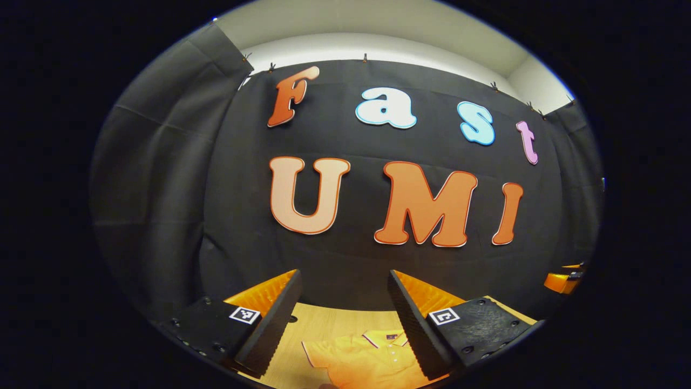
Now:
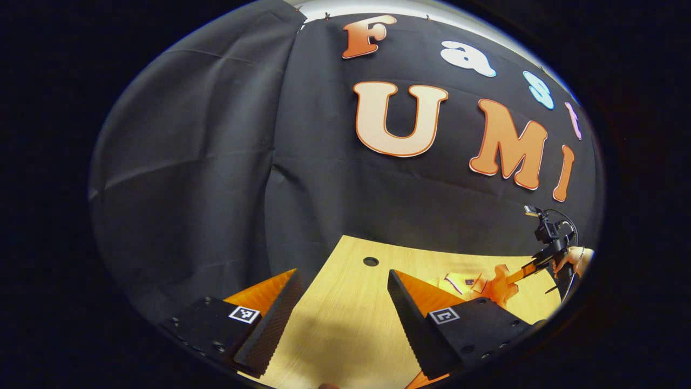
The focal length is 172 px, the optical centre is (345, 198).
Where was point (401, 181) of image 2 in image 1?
[309, 254]
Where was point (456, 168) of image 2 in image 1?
[363, 241]
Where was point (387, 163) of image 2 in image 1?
[298, 239]
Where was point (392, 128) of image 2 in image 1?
[299, 206]
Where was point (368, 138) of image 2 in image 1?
[280, 216]
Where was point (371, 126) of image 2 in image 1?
[281, 204]
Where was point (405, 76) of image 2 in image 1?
[312, 148]
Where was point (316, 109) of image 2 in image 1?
[237, 186]
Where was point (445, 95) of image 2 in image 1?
[347, 167]
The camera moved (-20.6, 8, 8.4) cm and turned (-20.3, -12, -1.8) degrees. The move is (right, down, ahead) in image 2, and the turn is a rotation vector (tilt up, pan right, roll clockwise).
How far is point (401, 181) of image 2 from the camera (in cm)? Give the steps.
In image 1: (309, 254)
Lens distortion: too large to triangulate
Depth ~ 60.3 cm
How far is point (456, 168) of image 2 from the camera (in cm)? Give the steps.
In image 1: (363, 241)
Lens distortion: too large to triangulate
Depth ~ 51.3 cm
